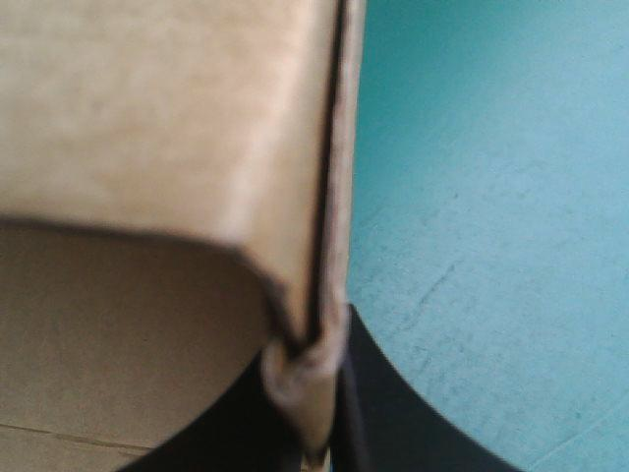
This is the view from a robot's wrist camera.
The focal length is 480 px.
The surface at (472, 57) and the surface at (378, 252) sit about 0.13 metres from each other.
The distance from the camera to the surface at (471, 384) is 0.21 metres.
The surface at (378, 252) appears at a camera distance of 0.23 metres.
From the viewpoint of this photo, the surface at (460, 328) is 0.22 metres away.
